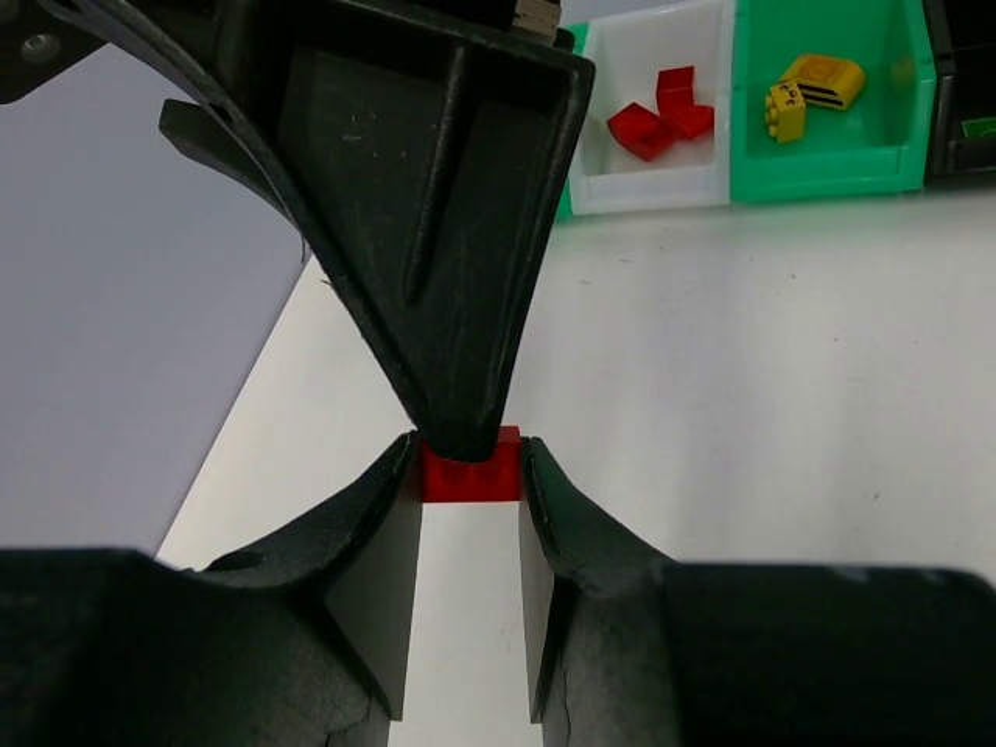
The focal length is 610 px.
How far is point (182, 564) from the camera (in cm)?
47.5
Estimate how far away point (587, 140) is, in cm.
49.3
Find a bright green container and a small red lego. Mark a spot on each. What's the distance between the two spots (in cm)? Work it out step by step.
Bright green container: pixel (873, 38), depth ≈ 48.1 cm
Small red lego: pixel (638, 128), depth ≈ 51.1 cm
Difference in the image plane ≈ 19.2 cm
Depth difference = 51.1 - 48.1 = 3.0 cm
Straight-line distance = sqrt(difference in the image plane^2 + depth difference^2) = sqrt(19.2^2 + 3.0^2) = 19.4 cm
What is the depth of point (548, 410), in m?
0.437
